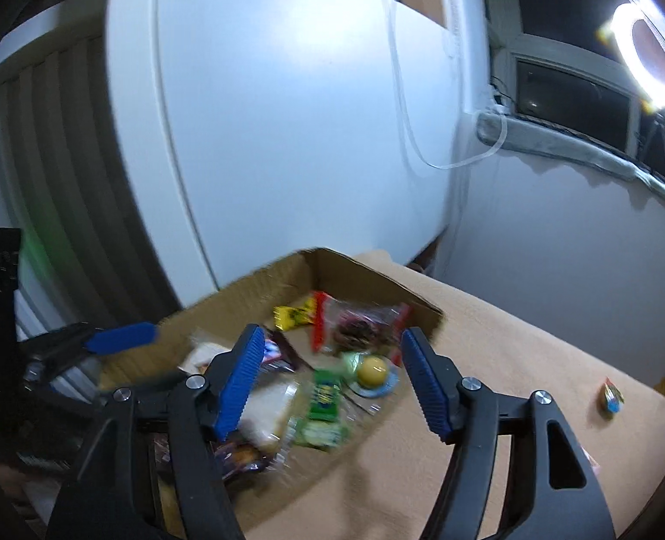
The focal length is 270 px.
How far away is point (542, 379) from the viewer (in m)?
0.182

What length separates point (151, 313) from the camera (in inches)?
12.52

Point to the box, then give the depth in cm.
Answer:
(260, 286), 26.1 cm

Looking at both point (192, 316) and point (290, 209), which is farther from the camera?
point (290, 209)

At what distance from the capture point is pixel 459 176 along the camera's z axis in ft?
1.929

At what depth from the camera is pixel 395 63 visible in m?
0.296

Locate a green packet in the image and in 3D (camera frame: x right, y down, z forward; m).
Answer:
[324, 396], at (-0.007, 0.103, 0.199)

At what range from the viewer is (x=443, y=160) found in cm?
52.8

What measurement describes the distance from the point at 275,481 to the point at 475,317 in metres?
0.250

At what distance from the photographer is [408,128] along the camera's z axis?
15.05 inches

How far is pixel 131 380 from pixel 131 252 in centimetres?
16.9

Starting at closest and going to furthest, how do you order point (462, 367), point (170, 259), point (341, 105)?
point (170, 259)
point (462, 367)
point (341, 105)

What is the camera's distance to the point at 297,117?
234mm

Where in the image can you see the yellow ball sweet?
(373,369)

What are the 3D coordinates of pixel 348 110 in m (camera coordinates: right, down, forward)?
(0.019, -0.192, 0.278)

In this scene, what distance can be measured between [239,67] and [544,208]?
660 mm

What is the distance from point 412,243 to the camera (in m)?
0.559

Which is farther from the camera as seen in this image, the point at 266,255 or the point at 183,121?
the point at 266,255

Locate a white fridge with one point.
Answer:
[286,141]

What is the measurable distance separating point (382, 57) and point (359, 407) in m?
0.414

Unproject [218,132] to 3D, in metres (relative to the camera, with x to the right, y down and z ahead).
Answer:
(-0.095, -0.113, 0.183)

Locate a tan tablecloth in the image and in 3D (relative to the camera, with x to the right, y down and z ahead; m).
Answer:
(501,335), at (0.179, 0.071, 0.234)
